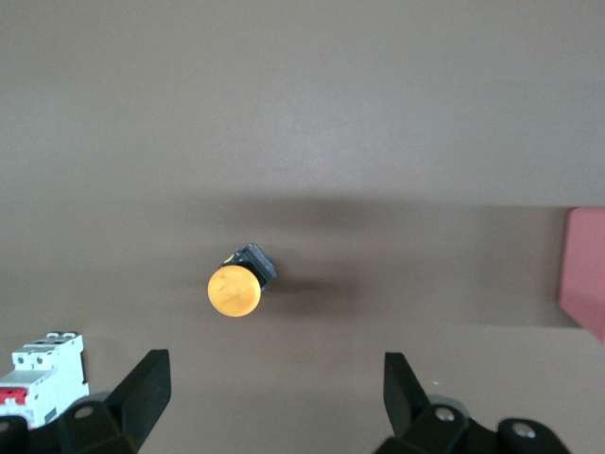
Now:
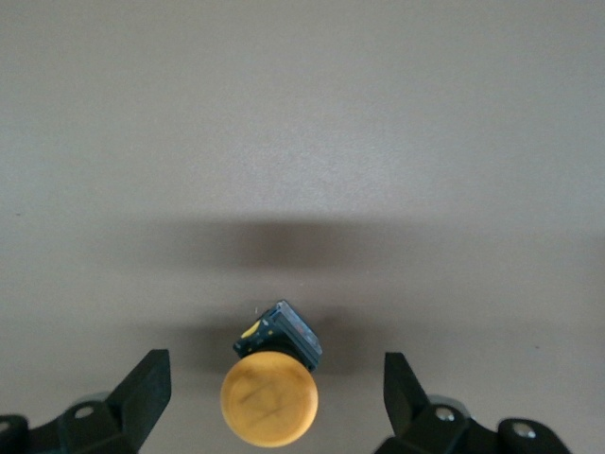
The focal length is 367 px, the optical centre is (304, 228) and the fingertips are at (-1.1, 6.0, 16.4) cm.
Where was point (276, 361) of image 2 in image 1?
[237, 270]
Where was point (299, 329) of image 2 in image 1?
[261, 261]
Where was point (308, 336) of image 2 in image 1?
[268, 266]
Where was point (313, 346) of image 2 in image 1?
[269, 271]
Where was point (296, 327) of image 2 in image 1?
[259, 260]
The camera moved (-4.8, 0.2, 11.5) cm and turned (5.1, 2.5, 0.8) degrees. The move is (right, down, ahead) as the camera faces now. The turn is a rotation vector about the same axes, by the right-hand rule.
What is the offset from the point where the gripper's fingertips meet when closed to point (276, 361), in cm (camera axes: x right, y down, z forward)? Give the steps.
In image 1: (237, 270)
Lens distortion: small
Corrected for the turn = (237, 270) rotated by (-5.1, -2.5, -0.8) degrees = (220, 305)
Shift in x = 220 − 276 = -56 px
Pixels from centre = 220 − 304 = -84 px
Depth = (focal length × move right − pixels from centre × move ahead) ÷ shift = (367 × (-4.8) − (-84) × 11.5) ÷ (-56) = (-1761.6 − (-966)) ÷ (-56) = -795.6 ÷ (-56) = 14.2 cm
Right of the camera = (x − centre x) × depth ÷ focal length = (276 − 304) × 14.2 ÷ 367 = -1.1 cm
Down from the camera = (y − centre y) × depth ÷ focal length = (361 − 228) × 14.2 ÷ 367 = 5.1 cm
Offset = (right, down, depth) − fingertips = (-1.1, 5.1, 14.2) − (-1.1, 6.0, 16.4) = (0.0, -0.9, -2.2) cm
If I closed now, would that point be between the fingertips? maybe
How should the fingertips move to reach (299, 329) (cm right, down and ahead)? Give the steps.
In image 1: (261, 261)
Lens distortion: small
Corrected for the turn = (261, 261) rotated by (-5.1, -2.5, -0.8) degrees = (245, 295)
Shift in x = 245 − 299 = -54 px
Pixels from centre = 245 − 304 = -59 px
Depth = (focal length × move right − pixels from centre × move ahead) ÷ shift = (367 × (-4.8) − (-59) × 11.5) ÷ (-54) = (-1761.6 − (-678.5)) ÷ (-54) = -1083.1 ÷ (-54) = 20.1 cm
Right of the camera = (x − centre x) × depth ÷ focal length = (299 − 304) × 20.1 ÷ 367 = -0.3 cm
Down from the camera = (y − centre y) × depth ÷ focal length = (329 − 228) × 20.1 ÷ 367 = 5.5 cm
Offset = (right, down, depth) − fingertips = (-0.3, 5.5, 20.1) − (-1.1, 6.0, 16.4) = (0.8, -0.5, 3.7) cm
If I closed now, would that point be between the fingertips? no
